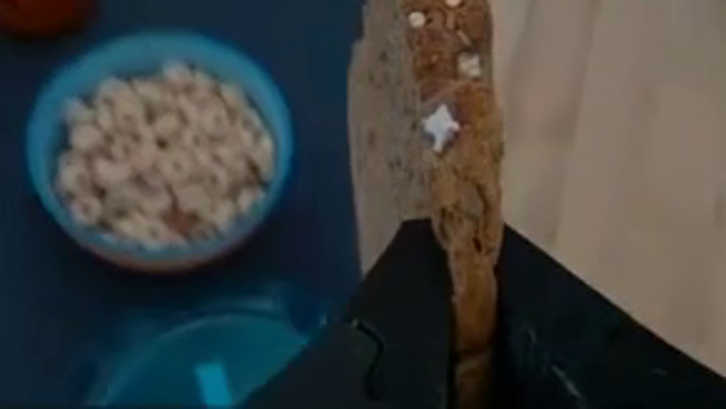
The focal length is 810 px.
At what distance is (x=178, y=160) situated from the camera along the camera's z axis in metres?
0.373

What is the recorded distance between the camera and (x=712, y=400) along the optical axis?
0.201ft

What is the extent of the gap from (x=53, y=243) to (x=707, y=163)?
38.3 centimetres

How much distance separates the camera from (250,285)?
0.420 metres

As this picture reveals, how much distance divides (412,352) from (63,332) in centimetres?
36.1

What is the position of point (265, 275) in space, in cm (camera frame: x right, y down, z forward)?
(-5.0, 3.6, 42.3)

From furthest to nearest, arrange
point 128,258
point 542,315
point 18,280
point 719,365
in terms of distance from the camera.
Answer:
1. point 719,365
2. point 18,280
3. point 128,258
4. point 542,315

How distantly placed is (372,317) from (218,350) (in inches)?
13.40

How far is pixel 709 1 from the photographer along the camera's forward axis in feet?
1.837

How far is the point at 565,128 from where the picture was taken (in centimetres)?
49.3

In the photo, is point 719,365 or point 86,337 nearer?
point 86,337

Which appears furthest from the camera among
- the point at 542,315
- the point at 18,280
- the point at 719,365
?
the point at 719,365

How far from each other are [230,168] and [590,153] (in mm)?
226

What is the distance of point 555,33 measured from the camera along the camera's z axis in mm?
525

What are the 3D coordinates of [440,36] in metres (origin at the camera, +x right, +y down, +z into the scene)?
(0.009, -0.021, 0.097)

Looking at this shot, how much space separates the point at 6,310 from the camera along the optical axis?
39.7 cm

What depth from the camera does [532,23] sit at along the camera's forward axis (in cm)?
52.5

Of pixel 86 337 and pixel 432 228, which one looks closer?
pixel 432 228

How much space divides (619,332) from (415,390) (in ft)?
0.069

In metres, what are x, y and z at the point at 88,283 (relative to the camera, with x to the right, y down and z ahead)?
(-0.135, 0.038, 0.409)

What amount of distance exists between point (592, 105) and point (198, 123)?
252 millimetres

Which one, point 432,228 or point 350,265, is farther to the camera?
point 350,265

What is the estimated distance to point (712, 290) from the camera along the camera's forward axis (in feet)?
1.513
